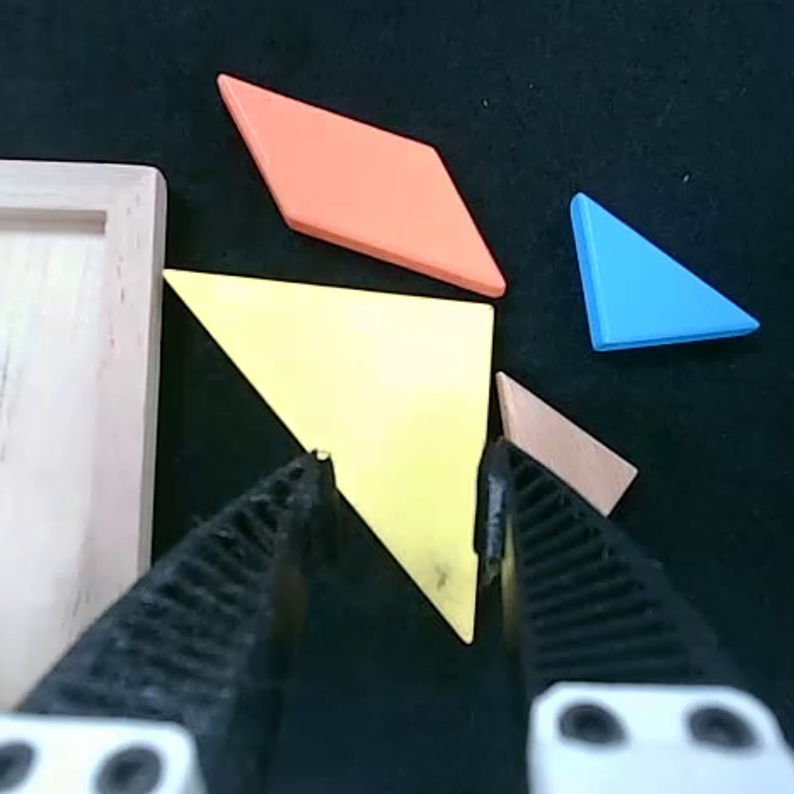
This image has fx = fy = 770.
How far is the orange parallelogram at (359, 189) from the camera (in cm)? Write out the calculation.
Real size ~ 2.8 cm
Endpoints: (339, 246), (381, 127)
Size in the image = sqrt((381 - 339)**2 + (246 - 127)**2) = 126 px
Depth = focal length * real size / size in the image = 770 * 2.8 / 126 = 17.1 cm
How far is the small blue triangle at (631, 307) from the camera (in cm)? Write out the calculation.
Real size ~ 2.5 cm
Endpoints: (601, 350), (670, 256)
Size in the image = sqrt((670 - 601)**2 + (350 - 256)**2) = 117 px
Depth = focal length * real size / size in the image = 770 * 2.5 / 117 = 16.5 cm
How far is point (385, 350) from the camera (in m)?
0.161
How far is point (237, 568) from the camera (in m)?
0.103
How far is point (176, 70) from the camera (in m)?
0.174
